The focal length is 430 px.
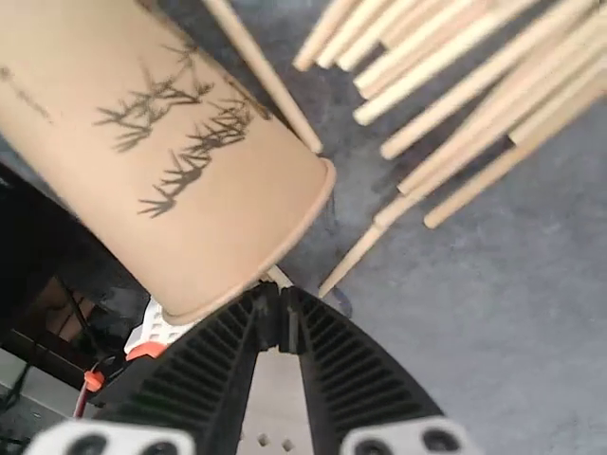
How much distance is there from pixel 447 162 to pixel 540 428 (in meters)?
0.220

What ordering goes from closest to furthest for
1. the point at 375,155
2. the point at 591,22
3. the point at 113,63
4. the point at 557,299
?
1. the point at 113,63
2. the point at 591,22
3. the point at 375,155
4. the point at 557,299

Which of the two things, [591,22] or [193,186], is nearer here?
[193,186]

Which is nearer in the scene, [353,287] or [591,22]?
[591,22]

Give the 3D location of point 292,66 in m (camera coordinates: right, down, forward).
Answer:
(-0.007, -0.057, 0.151)

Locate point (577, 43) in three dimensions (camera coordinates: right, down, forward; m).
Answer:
(0.086, -0.060, 0.138)

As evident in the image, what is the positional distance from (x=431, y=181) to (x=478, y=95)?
1.44 inches

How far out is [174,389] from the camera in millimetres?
89

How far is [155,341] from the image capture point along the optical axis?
203 mm

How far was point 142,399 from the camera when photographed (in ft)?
0.277

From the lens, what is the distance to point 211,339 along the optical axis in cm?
10.3

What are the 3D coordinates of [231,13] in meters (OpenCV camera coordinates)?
(-0.026, -0.069, 0.137)

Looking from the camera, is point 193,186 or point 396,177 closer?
point 193,186

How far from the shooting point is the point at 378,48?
0.475 feet

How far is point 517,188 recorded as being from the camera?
175 mm

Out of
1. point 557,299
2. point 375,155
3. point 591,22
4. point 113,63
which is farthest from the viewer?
point 557,299

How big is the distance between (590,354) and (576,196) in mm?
111

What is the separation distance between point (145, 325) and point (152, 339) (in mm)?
11

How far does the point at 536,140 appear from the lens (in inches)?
6.34

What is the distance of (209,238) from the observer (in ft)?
0.383

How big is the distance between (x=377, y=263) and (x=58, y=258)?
0.148 m

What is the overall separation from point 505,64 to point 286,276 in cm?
12.6

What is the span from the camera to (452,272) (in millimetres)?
205
